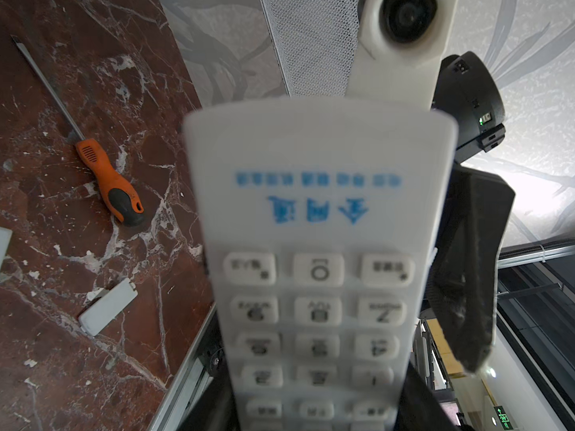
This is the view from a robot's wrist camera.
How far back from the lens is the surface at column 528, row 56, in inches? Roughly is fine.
21 inches or so.
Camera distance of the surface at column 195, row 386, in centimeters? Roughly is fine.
41 centimeters.
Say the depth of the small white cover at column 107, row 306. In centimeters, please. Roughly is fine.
It's about 31 centimeters away.
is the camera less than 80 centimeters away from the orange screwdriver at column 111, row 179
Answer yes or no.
Yes
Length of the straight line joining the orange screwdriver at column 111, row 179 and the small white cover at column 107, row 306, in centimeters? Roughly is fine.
I'd say 13 centimeters.
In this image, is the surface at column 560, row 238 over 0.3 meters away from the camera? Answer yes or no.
Yes
